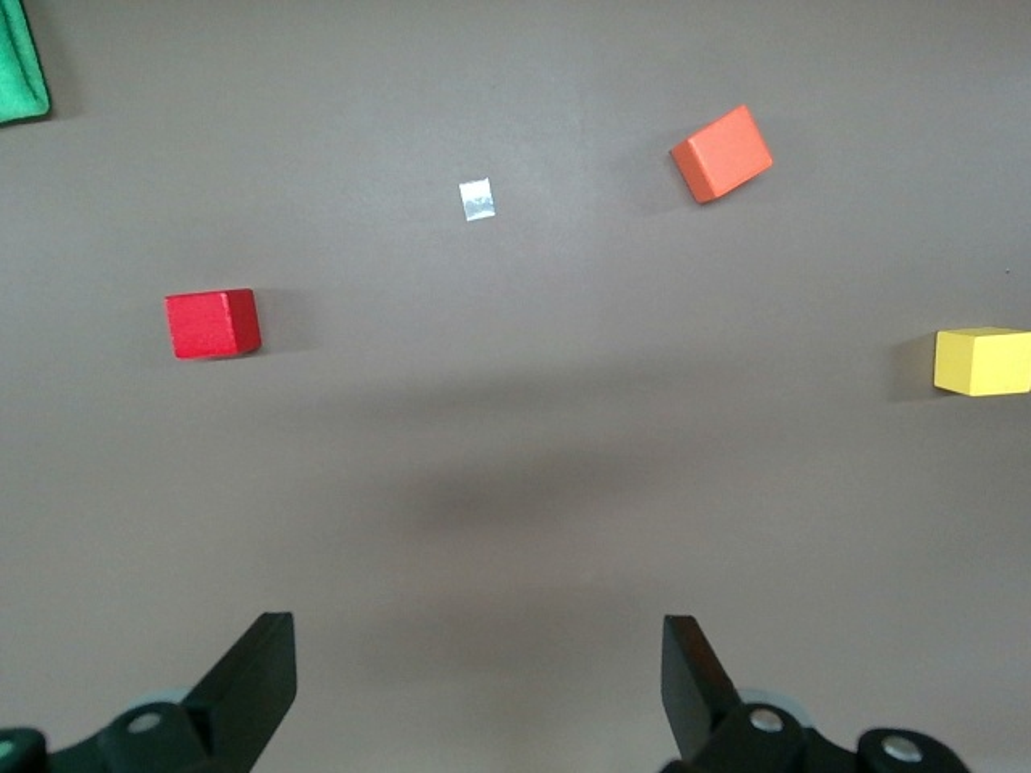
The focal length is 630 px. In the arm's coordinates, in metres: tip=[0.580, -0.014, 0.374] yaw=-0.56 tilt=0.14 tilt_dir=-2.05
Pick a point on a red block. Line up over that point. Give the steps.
Red block: at (213, 322)
Where the gripper would land: (503, 367)
Error right in the picture ~ -0.221 m
Error up in the picture ~ 0.048 m
Picture right, in the arm's axes = (cos(yaw), sin(yaw)) = (cos(-0.56), sin(-0.56)) = (0.847, -0.531)
Picture up, in the arm's axes = (-sin(yaw), cos(yaw)) = (0.531, 0.847)
Move = error right * picture right + error up * picture up = -0.221 * (0.847, -0.531) + 0.048 * (0.531, 0.847) = (-0.162, 0.158) m
New position = tip + move = (0.580, -0.014) + (-0.162, 0.158) = (0.418, 0.144) m
Length of the move = sqrt((-0.162)**2 + 0.158**2) = 0.226 m
Lined up before moving (within 0.02 m)? 0.226 >= 0.02, so no
